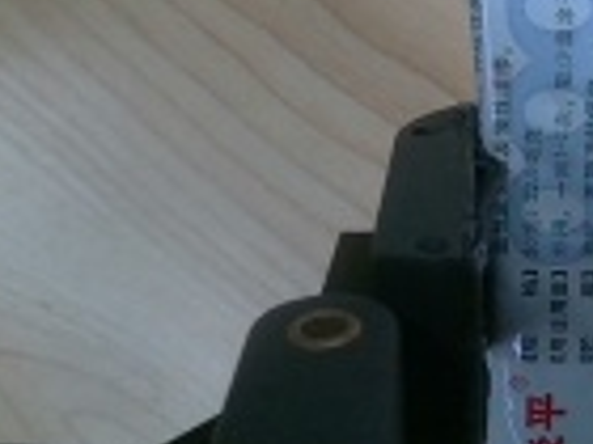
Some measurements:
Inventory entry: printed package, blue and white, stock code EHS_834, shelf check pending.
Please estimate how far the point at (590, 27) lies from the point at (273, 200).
About 0.130 m
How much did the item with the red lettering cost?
I can't tell its price from the photo.
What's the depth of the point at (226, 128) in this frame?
About 0.202 m
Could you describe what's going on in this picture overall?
A dark gripper-like part with a brass-colored ring reaches in from the bottom, next to a pale blue and white printed item on the right. Behind them is a light surface with a wood-grain pattern, and the picture is rather blurry.
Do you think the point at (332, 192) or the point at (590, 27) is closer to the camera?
The point at (590, 27)
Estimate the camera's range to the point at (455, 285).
About 0.076 m
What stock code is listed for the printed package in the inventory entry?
The listed stock code is EHS_834.
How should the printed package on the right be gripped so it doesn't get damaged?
Hold it gently but securely, since too much squeezing could dent or crease it.
